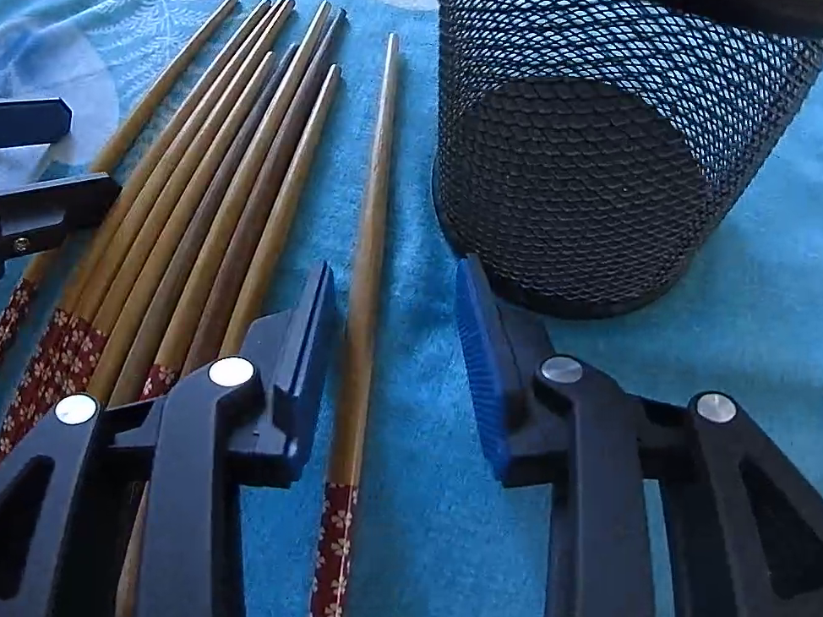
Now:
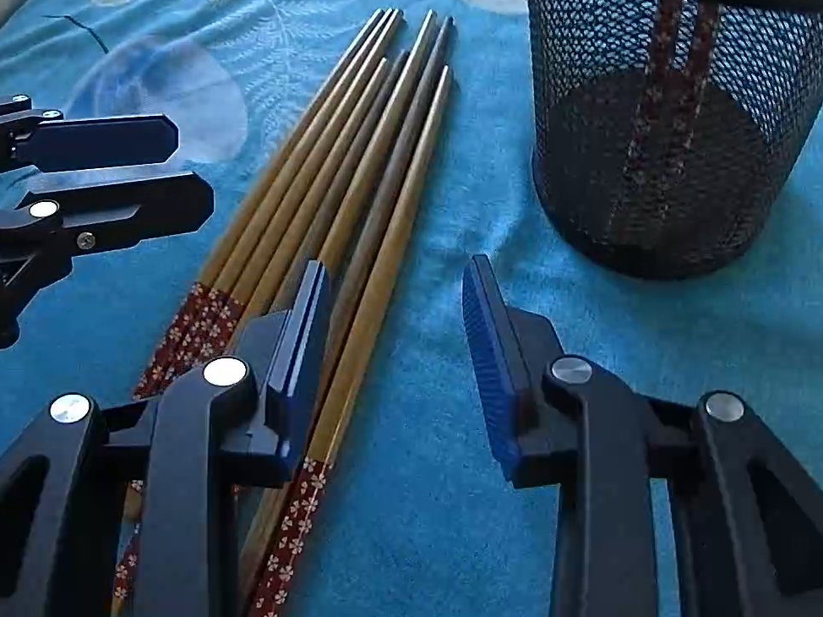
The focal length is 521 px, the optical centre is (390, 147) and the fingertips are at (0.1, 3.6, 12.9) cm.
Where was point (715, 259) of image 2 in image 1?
[640, 291]
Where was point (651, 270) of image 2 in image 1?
[569, 307]
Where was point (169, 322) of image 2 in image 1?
[32, 355]
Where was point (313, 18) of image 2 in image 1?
[199, 4]
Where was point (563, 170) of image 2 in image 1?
[472, 188]
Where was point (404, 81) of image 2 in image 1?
[289, 80]
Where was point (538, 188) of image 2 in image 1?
[439, 209]
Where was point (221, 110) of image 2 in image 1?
[92, 104]
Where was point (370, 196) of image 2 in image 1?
[241, 211]
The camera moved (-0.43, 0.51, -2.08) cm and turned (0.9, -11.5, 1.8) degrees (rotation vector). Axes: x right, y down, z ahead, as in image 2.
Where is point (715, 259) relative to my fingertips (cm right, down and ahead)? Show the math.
In image 1: (640, 291)
Lens distortion: too large to triangulate
Depth by eye ≈ 12.1 cm
Right of the camera ≈ 9.0 cm
Down from the camera ≈ 3.1 cm
Offset = (right, down, depth) - fingertips = (9.0, 3.1, 12.1) - (0.1, 3.6, 12.9) = (8.9, -0.5, -0.8) cm
Would closing now pinch that exact spot? no
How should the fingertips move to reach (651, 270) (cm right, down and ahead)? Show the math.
In image 1: (569, 307)
Lens distortion: large, but it has little effect on this depth
Without the rotation = (569, 307) rotated by (-0.9, 11.5, -1.8) degrees = (704, 324)
Disparity in y = 324 - 270 = 54 px
Pixels from centre = 324 - 147 = 177 px
Depth = (focal length × move down - pixels from centre × move ahead) / disparity = (521 × 0.51 - 177 × (-2.08)) / 54 = (265.71 - (-368.16)) / 54 = 633.87 / 54 = 11.7 cm
Right of the camera ≈ 6.6 cm
Down from the camera ≈ 3.1 cm
Offset = (right, down, depth) - fingertips = (6.6, 3.1, 11.7) - (0.1, 3.6, 12.9) = (6.5, -0.5, -1.2) cm
Would closing now pinch that exact spot? no
